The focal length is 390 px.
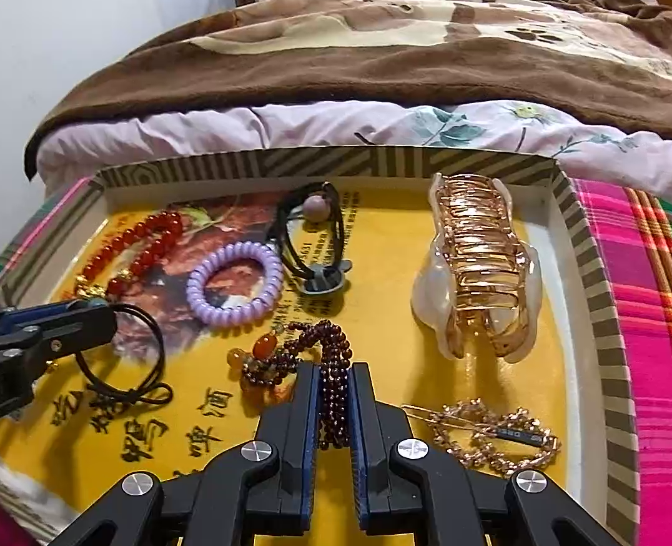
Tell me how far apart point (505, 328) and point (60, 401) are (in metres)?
0.21

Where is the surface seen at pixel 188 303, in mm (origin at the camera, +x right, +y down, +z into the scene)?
(-76, 16, 188)

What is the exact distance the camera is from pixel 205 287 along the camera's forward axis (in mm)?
194

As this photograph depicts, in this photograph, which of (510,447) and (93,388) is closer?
(510,447)

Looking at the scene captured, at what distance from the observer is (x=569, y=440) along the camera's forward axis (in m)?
0.12

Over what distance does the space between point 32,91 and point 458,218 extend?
5.021ft

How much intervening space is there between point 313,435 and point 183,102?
1.865 ft

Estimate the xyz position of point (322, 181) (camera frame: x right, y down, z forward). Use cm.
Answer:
(-0.8, -5.2, 21.5)

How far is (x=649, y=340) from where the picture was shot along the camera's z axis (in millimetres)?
136

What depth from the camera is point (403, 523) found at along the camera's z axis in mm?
64

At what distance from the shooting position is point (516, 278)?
0.374 feet

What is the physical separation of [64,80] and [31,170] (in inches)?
29.79

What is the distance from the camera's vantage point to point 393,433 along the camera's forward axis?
3.35 inches

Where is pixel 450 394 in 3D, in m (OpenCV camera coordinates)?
(0.044, 0.047, 0.138)

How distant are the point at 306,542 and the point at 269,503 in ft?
0.21

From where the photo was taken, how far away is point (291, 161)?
8.88 inches

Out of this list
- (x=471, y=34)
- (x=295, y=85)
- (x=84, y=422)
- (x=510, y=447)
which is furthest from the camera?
(x=471, y=34)

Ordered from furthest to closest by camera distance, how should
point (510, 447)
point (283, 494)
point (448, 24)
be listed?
point (448, 24)
point (510, 447)
point (283, 494)

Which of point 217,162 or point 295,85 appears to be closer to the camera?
point 217,162

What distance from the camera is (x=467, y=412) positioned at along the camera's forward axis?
0.13m

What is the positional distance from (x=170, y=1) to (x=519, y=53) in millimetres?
1779

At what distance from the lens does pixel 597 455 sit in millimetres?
100

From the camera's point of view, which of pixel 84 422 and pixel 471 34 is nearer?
pixel 84 422
